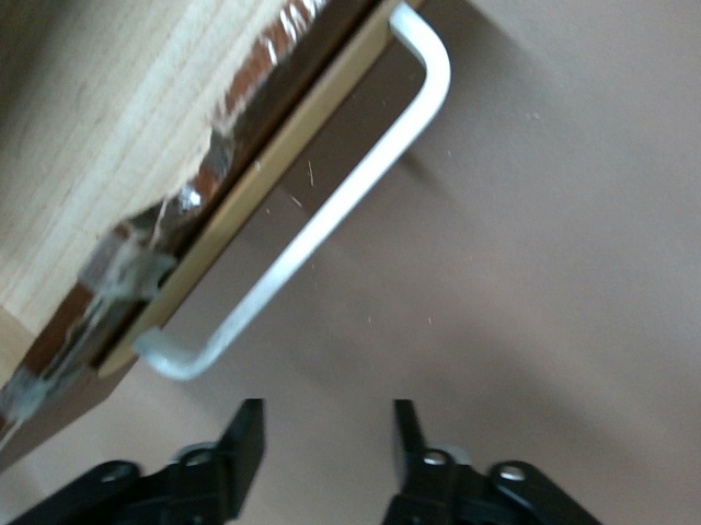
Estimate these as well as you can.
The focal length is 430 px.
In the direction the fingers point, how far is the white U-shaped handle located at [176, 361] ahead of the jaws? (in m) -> 0.015 m
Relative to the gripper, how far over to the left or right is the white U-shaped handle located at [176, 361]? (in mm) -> 64 mm to the left
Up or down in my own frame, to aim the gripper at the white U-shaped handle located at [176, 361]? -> up
